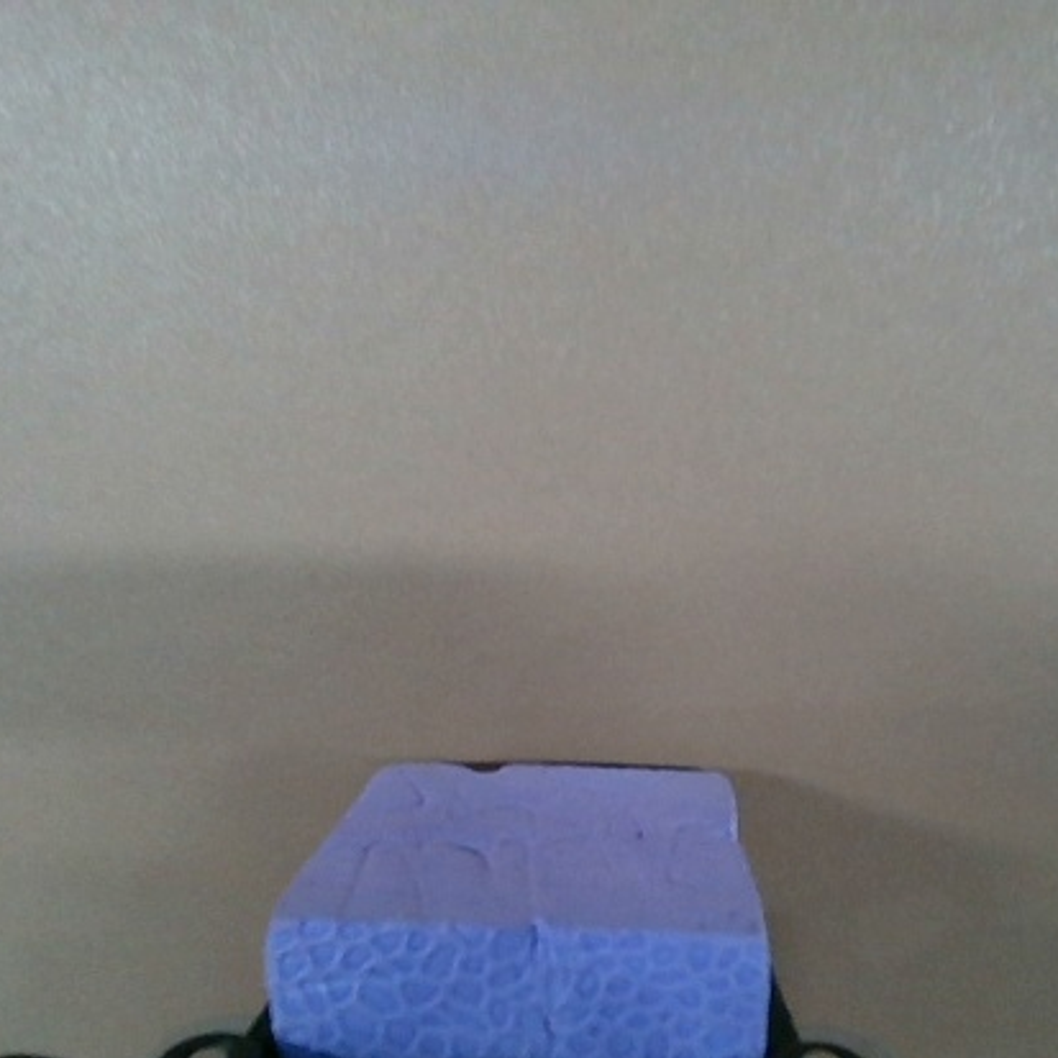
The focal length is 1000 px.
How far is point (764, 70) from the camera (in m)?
0.145
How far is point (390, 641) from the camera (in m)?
0.168
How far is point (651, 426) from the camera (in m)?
0.155
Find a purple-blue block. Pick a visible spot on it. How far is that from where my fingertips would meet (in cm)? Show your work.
Where the fingertips would meet: pixel (542, 1001), depth ~ 16.4 cm
Purple-blue block: pixel (521, 979), depth ~ 10.9 cm
Ahead = object depth - fingertip depth = 10.9 - 16.4 = -5.5 cm
Right of the fingertips ~ 0.1 cm
Down from the fingertips ~ -2.3 cm
Total distance = sqrt(ahead**2 + right**2 + down**2) = sqrt((-5.5)**2 + 0.1**2 + (-2.3)**2) = 6.0 cm
